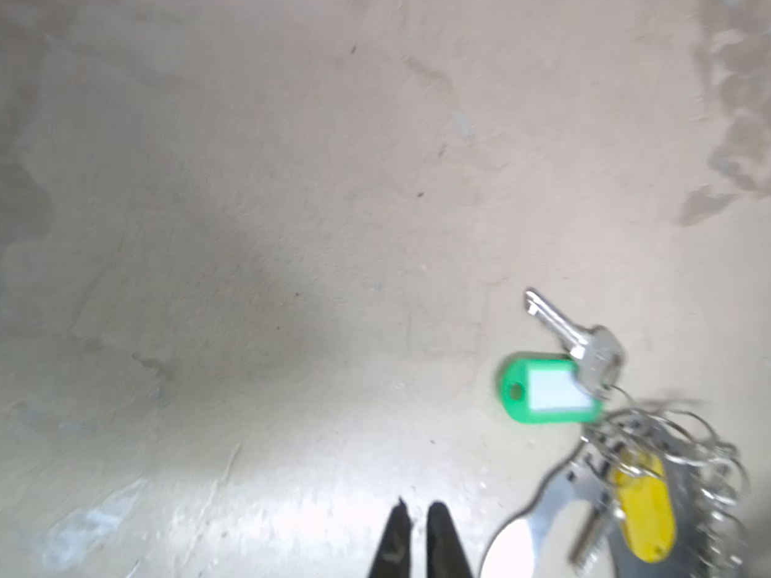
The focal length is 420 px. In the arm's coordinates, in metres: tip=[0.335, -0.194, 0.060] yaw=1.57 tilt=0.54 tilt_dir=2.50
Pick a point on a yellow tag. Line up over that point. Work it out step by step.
Yellow tag: at (649, 524)
Going straight down, the gripper lands at: (364, 438)
Gap right in the image ≈ 0.125 m
Gap up in the image ≈ -0.051 m
Image right, in the arm's axes = (cos(yaw), sin(yaw)) = (cos(1.57), sin(1.57)) = (0.001, 1.000)
Image up, in the arm's axes = (-sin(yaw), cos(yaw)) = (-1.000, 0.001)
Move = gap right × image right + gap up × image up = 0.125 × (0.001, 1.000) + (-0.051) × (-1.000, 0.001) = (0.051, 0.125) m
New position = tip + move = (0.335, -0.194) + (0.051, 0.125) = (0.386, -0.069) m
Length of the move = √(0.051² + 0.125²) = 0.135 m
Lined up already (within 0.02 m)? 0.135 ≥ 0.02, so no
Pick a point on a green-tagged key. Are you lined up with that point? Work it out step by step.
Green-tagged key: at (542, 395)
Going straight down, the gripper lands at: (364, 438)
Gap right in the image ≈ 0.069 m
Gap up in the image ≈ 0.008 m
Image right, in the arm's axes = (cos(yaw), sin(yaw)) = (cos(1.57), sin(1.57)) = (0.001, 1.000)
Image up, in the arm's axes = (-sin(yaw), cos(yaw)) = (-1.000, 0.001)
Move = gap right × image right + gap up × image up = 0.069 × (0.001, 1.000) + 0.008 × (-1.000, 0.001) = (-0.008, 0.069) m
New position = tip + move = (0.335, -0.194) + (-0.008, 0.069) = (0.327, -0.125) m
Length of the move = √((-0.008)² + 0.069²) = 0.069 m
Lined up (within 0.02 m)? 0.069 ≥ 0.02, so no
